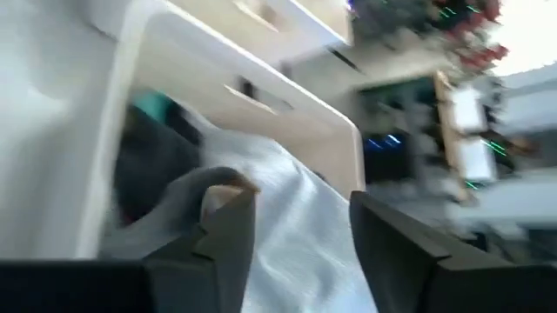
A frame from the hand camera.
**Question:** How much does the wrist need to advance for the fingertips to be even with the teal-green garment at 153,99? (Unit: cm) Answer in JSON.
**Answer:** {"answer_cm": 17.4}

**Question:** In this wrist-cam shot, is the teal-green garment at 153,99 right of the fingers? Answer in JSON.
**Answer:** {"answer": false}

